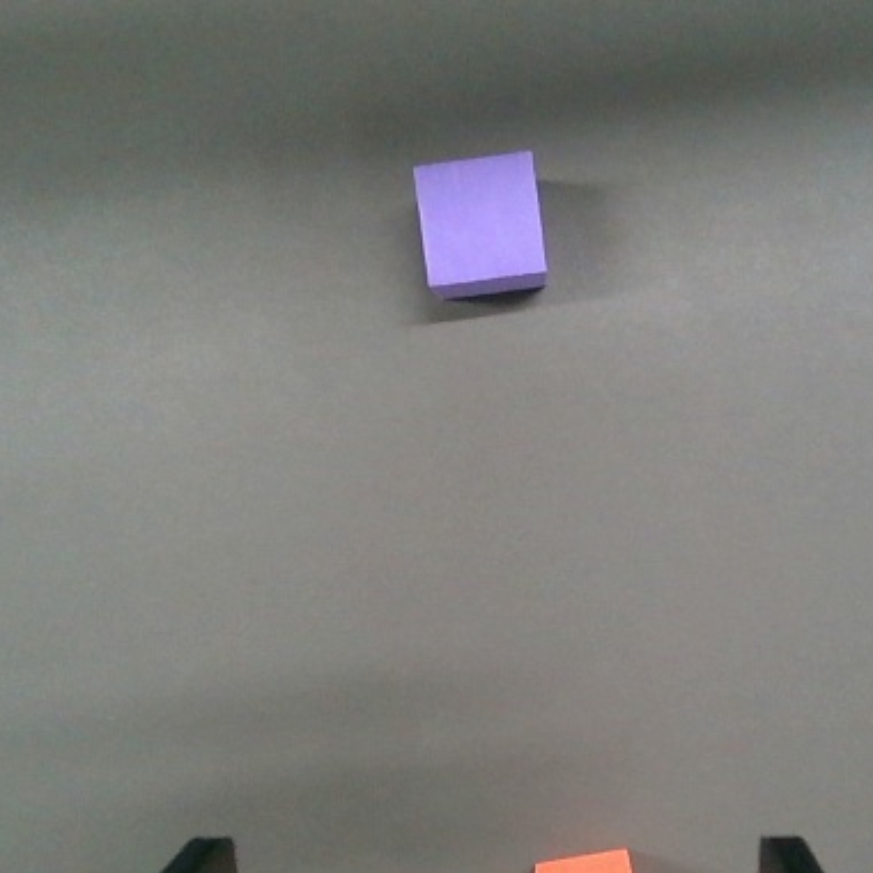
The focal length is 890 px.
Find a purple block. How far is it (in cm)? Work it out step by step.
Position in the image: (479, 205)
Edge pixels: (421, 234), (539, 218)
Size in pixels = √((539 - 421)² + (234 - 218)²) = 119 px
Actual size ≈ 6.2 cm
Distance = focal length · actual size / size in pixels = 890 · 6.2 / 119 = 46.4 cm
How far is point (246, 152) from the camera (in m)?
0.504
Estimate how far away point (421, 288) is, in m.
0.515
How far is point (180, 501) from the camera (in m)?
0.537
